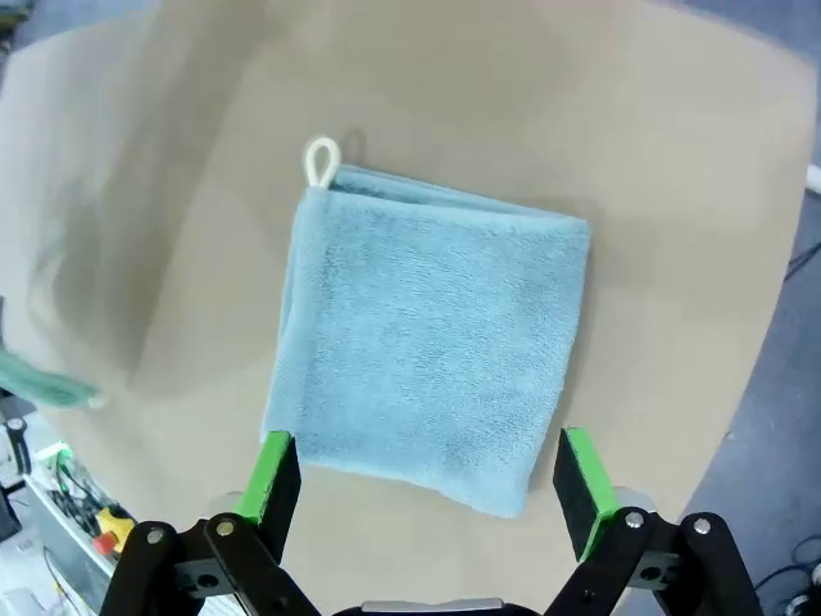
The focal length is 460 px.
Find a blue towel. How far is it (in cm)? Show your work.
Position in the image: (431, 298)
Endpoints: (388, 476), (455, 191)
Apparent size = √((455 - 388)² + (476 - 191)²) = 293 px
Actual size ≈ 17.8 cm
Depth = focal length × actual size / apparent size = 460 × 17.8 / 293 = 27.9 cm
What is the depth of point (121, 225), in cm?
40.3
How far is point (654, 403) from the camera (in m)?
0.237
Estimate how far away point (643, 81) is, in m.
0.213
